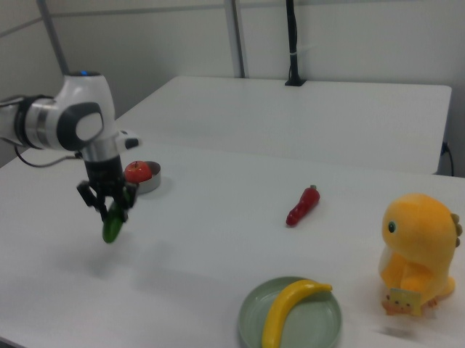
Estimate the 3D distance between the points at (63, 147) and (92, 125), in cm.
6.7
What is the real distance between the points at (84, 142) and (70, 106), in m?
0.071
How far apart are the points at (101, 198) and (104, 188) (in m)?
0.025
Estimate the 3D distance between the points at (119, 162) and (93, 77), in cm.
20.1
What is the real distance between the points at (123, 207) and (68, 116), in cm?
28.7
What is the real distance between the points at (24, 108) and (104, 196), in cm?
27.1
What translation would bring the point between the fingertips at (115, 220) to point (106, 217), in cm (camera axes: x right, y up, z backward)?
-2.1, 0.5, 0.0
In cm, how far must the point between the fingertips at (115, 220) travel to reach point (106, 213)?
2.6
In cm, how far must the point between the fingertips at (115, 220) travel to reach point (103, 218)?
2.7
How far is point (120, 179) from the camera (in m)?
0.975
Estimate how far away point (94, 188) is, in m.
0.992
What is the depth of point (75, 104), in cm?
80.8
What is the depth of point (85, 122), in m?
0.811
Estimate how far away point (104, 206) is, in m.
1.032
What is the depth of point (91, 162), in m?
0.941
